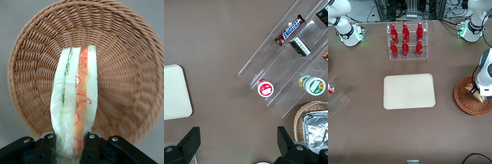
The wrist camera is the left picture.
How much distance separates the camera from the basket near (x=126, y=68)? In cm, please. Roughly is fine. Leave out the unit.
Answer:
26
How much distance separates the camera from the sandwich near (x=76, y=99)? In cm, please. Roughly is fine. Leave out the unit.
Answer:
15
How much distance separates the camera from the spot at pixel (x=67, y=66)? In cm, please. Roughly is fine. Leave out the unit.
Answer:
18
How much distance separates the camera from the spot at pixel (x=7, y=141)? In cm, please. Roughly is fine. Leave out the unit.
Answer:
35
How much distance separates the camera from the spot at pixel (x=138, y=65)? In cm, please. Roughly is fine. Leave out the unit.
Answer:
25
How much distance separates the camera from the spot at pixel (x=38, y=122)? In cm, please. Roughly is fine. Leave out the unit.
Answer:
28
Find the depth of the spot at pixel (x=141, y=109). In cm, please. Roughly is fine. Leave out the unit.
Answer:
24
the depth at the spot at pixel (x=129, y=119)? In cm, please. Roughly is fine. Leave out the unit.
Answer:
25
